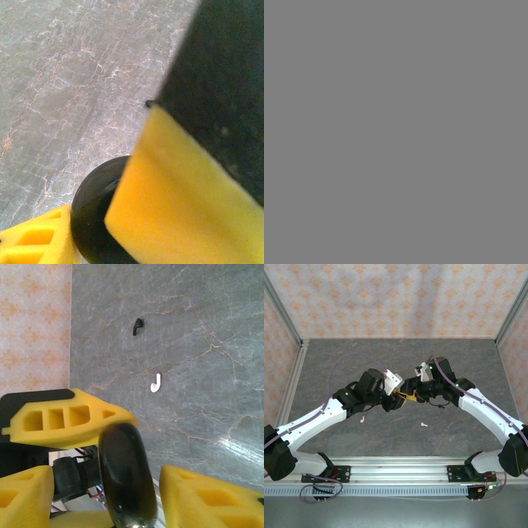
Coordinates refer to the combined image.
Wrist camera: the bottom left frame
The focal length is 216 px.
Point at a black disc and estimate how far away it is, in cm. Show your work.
Location: (128, 473)
Edges: (102, 482), (150, 472)
Size in pixels = sqrt((150 - 102)**2 + (482 - 472)**2) = 49 px
Actual size ~ 2.0 cm
Distance = focal length * actual size / size in pixels = 216 * 2.0 / 49 = 8.8 cm
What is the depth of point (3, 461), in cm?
12.3
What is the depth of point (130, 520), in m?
0.083
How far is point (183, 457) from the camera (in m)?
0.330
